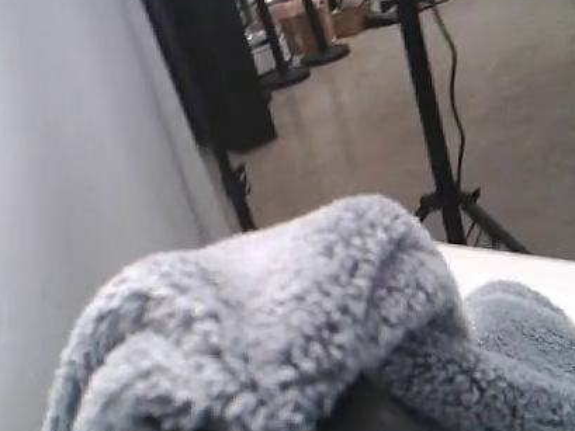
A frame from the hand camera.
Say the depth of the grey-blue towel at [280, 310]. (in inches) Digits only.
3.3
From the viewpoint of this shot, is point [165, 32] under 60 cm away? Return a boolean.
False
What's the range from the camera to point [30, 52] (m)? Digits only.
0.764
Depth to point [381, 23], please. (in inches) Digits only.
165.9
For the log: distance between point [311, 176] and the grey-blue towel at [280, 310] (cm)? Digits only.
259.0
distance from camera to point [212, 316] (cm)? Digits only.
8.3
